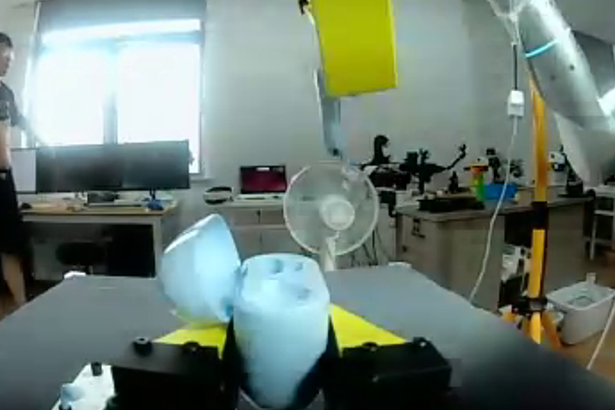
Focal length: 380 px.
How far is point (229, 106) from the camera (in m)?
2.74
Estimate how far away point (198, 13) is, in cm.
275.4
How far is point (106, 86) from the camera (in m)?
2.78
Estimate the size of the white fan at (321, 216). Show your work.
Actual span: about 32.0 cm
Edges: (296, 240), (366, 175)
Span in pixels = sqrt((366 - 296)^2 + (240 - 175)^2) = 96 px
